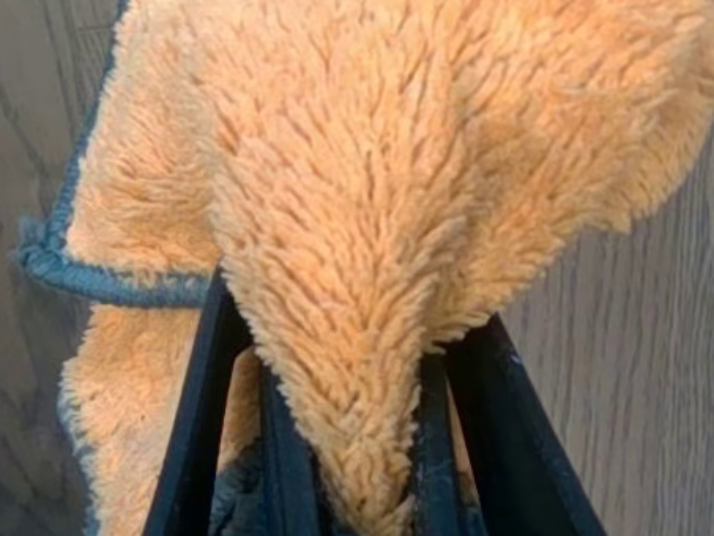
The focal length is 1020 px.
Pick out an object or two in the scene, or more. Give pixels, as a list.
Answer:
- cloth [442, 38]

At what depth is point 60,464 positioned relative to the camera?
0.50 m

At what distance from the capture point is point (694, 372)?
481 millimetres

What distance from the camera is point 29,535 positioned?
51.2 cm

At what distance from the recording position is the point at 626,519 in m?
0.51

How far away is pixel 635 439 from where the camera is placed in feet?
1.62
